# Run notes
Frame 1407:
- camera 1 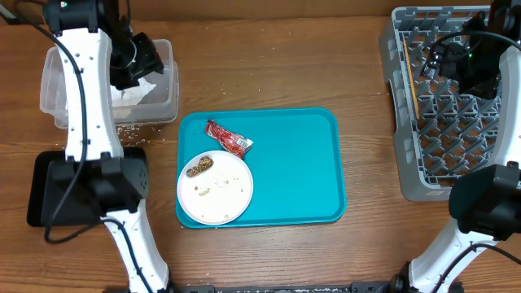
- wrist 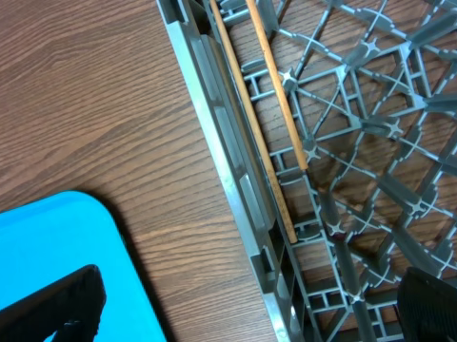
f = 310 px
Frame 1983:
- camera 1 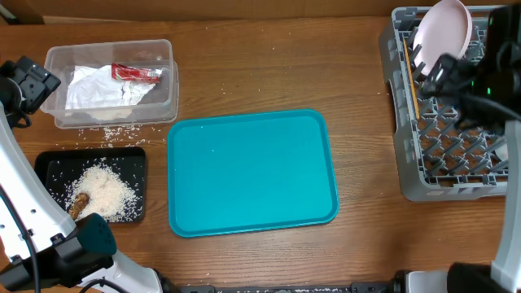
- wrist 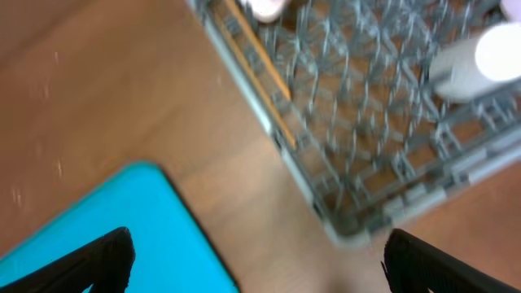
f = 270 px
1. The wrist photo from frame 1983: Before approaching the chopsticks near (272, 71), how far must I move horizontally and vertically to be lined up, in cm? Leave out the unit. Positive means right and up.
[1.8, 0.9]
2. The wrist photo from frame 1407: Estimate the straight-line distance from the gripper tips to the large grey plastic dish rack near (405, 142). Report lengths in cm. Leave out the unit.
22.5
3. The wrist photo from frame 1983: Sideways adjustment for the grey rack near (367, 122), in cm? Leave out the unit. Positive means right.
16.2
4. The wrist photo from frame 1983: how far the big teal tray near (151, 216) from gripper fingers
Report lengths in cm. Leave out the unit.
39.5
